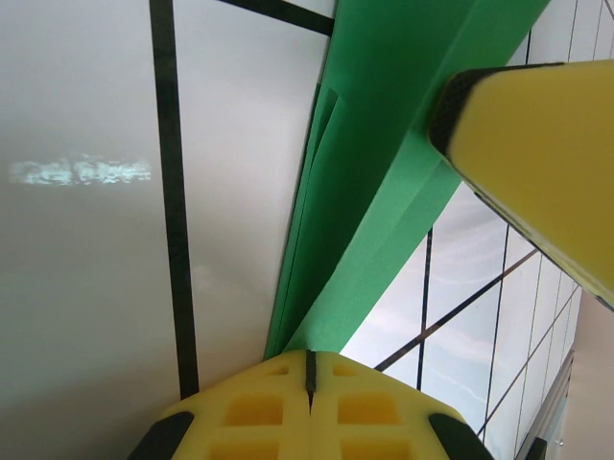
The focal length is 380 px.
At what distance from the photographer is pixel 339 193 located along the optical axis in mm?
88

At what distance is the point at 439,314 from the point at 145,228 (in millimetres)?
133

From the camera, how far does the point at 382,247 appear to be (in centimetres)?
10.9

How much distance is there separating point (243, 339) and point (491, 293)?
0.174 metres

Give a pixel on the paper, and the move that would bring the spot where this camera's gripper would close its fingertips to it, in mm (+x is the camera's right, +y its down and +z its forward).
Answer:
(384, 144), offset (16, -53, -12)

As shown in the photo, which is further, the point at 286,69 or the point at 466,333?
the point at 466,333

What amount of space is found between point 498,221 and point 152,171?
187mm

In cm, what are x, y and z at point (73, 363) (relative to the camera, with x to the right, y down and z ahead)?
(-3.5, 2.0, 5.7)

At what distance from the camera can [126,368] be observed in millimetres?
64

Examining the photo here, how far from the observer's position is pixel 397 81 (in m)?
0.079

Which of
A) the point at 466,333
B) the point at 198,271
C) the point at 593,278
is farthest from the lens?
the point at 466,333

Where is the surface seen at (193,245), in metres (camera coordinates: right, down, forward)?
(-0.021, 0.002, 0.070)

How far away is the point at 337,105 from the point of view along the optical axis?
8.6 centimetres

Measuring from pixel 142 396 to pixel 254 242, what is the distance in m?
0.035

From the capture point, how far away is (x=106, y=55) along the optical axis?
55 mm

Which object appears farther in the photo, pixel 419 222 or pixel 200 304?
pixel 419 222

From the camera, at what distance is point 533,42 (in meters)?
0.200

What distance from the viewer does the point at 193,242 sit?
0.070 m
